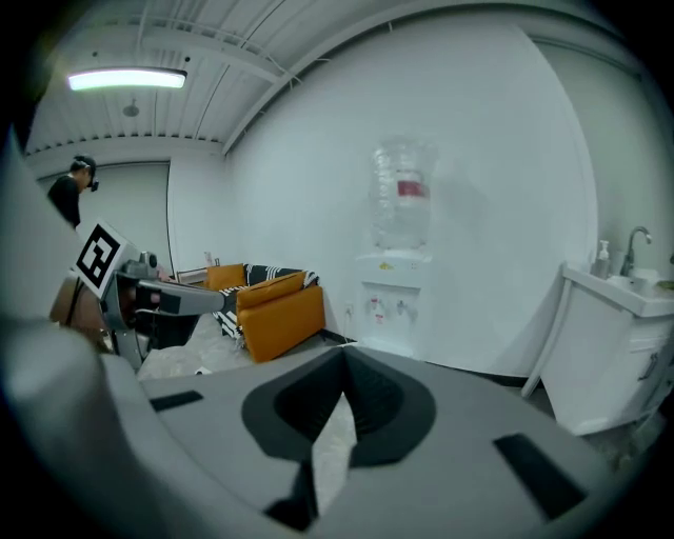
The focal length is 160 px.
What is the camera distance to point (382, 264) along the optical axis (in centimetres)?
58.7

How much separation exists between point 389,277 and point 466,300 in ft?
1.74

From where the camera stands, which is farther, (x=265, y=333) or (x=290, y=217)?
(x=290, y=217)

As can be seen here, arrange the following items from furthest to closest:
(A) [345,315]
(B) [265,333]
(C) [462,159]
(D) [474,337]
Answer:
(A) [345,315]
(B) [265,333]
(D) [474,337]
(C) [462,159]

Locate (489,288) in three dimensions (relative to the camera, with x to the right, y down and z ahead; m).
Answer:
(0.757, 0.106, 0.642)

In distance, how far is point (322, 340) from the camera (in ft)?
4.67

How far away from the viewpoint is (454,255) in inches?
28.68

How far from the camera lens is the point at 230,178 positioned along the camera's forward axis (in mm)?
2329

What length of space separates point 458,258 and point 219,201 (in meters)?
3.33

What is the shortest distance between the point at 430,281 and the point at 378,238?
28.3 cm

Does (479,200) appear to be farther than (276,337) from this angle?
No

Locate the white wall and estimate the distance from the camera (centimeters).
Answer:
(479,274), 66.3 centimeters

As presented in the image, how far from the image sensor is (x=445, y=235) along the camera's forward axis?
0.74 metres

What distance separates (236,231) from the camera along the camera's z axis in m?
2.33

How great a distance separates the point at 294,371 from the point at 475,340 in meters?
1.07

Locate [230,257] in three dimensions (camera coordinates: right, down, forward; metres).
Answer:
(-1.931, -0.190, 2.422)

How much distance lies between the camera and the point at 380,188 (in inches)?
23.62

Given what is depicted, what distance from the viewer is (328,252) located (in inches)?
48.57
